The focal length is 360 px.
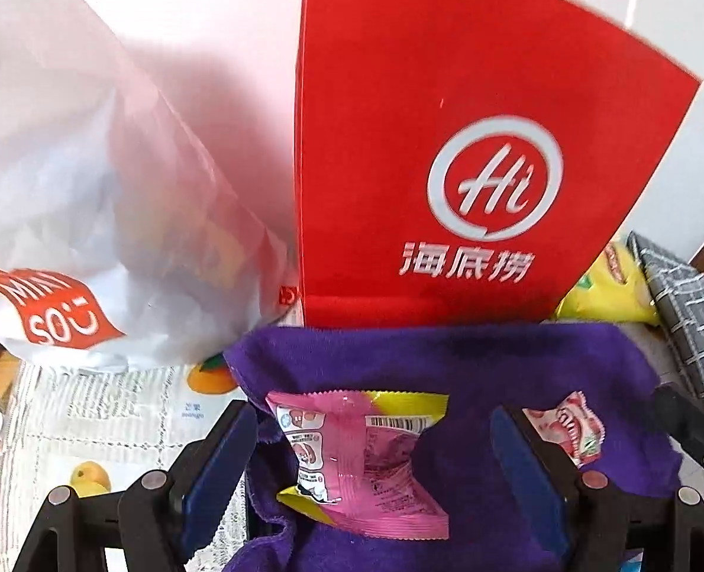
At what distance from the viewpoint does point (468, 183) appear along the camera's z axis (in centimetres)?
19.1

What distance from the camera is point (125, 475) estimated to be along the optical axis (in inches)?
7.74

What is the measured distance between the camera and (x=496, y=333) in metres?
0.27

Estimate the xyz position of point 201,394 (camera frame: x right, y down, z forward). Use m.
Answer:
(-0.114, 0.079, 0.248)

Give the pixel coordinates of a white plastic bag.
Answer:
(55, 165)

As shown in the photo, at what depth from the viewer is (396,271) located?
0.24 meters

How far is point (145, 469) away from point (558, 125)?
1.108ft

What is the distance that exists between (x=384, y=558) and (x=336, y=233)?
0.20 meters

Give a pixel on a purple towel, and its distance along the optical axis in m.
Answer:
(439, 361), 0.272 m

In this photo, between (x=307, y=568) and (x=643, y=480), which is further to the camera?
(x=643, y=480)

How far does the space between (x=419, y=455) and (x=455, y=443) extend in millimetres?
29

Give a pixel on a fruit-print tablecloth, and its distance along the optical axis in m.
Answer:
(84, 431), 0.211 m

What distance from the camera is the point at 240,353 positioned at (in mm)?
230

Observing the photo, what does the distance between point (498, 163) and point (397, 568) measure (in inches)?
9.75

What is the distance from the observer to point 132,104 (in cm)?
13.5

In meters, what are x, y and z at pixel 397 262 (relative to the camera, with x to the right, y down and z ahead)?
(0.029, -0.015, 0.236)

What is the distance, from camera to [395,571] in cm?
17.2

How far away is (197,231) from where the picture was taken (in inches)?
7.80

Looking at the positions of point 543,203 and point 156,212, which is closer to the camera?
point 156,212
